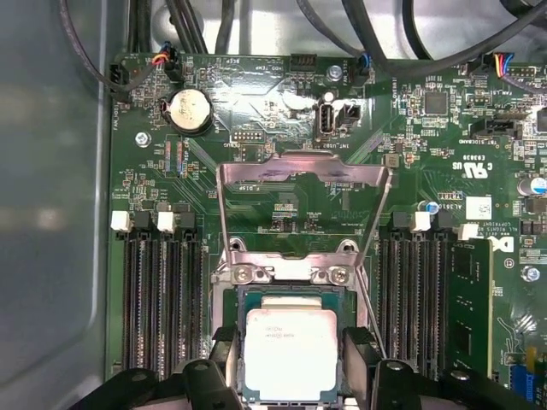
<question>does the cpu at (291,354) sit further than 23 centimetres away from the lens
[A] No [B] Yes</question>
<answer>A</answer>
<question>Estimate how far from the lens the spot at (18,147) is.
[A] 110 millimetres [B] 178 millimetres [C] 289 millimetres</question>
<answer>A</answer>
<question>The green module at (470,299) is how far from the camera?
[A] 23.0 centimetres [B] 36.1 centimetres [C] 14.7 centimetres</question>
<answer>C</answer>
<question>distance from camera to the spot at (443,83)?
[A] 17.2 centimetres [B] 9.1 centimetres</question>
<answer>A</answer>
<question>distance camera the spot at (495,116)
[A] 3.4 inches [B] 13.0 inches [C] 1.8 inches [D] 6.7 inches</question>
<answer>D</answer>
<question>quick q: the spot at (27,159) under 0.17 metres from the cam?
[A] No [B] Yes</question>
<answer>B</answer>
